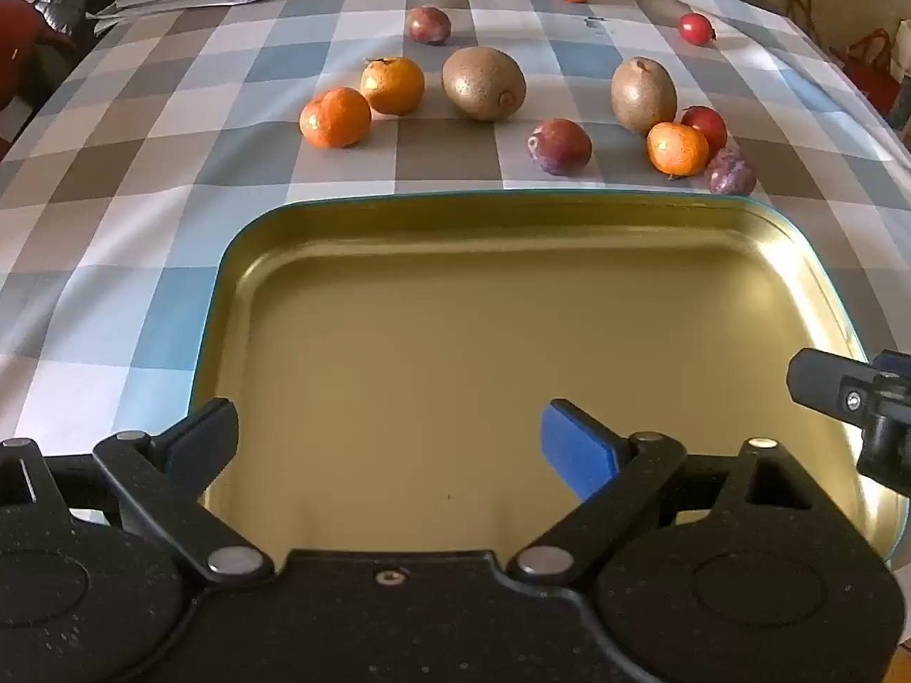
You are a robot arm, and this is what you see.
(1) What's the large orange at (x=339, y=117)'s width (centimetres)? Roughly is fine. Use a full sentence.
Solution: The breadth of the large orange at (x=339, y=117) is about 4 cm.
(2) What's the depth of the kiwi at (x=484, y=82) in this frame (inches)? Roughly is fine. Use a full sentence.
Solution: In camera coordinates, the kiwi at (x=484, y=82) has a depth of 12 in.
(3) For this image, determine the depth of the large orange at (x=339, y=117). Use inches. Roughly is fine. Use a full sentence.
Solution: In camera coordinates, the large orange at (x=339, y=117) has a depth of 12 in.
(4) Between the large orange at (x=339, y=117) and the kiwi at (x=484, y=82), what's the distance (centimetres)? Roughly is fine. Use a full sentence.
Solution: A straight line from the large orange at (x=339, y=117) to the kiwi at (x=484, y=82) would be 9 cm long.
